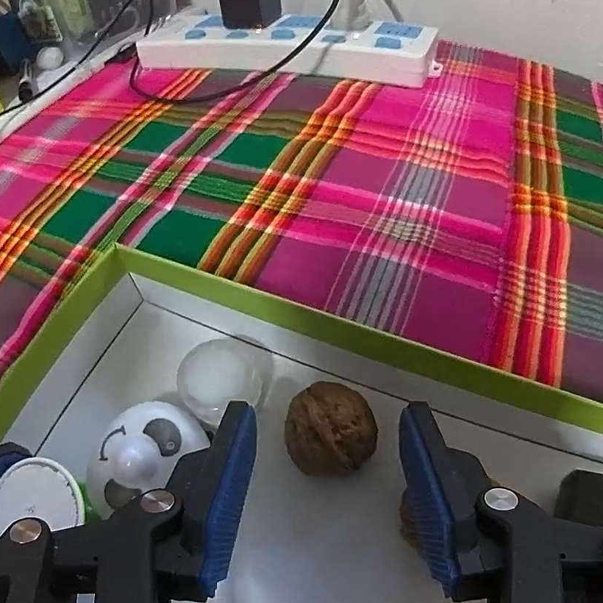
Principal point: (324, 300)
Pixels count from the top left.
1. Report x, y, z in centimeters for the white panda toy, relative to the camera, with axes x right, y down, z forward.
(-5.3, 4.5, 12.3)
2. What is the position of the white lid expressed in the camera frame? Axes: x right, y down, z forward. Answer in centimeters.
(-8.2, 5.7, 10.1)
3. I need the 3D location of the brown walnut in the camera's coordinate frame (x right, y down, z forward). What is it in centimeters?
(0.2, 3.9, 12.5)
